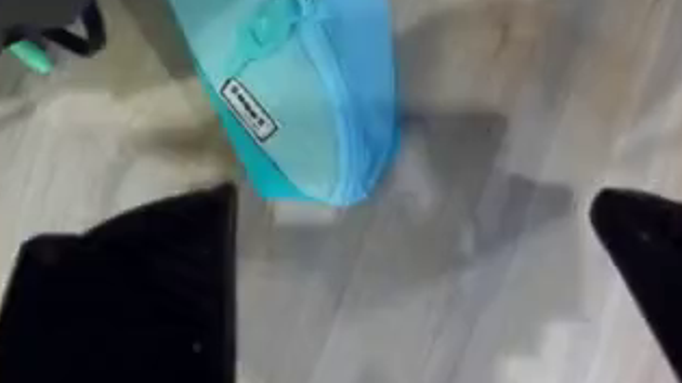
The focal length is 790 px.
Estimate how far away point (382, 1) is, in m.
0.337
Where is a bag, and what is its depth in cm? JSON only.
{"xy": [291, 42], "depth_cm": 31.6}
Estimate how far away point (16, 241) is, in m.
0.408
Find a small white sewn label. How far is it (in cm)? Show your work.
Location: (247, 111)
Edges: (226, 83), (270, 137)
Apparent size = sqrt((270 - 226)**2 + (137 - 83)**2) = 70 px
Actual size ~ 3.2 cm
Depth = focal length * actual size / apparent size = 790 * 3.2 / 70 = 36.1 cm
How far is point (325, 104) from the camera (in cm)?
32.6
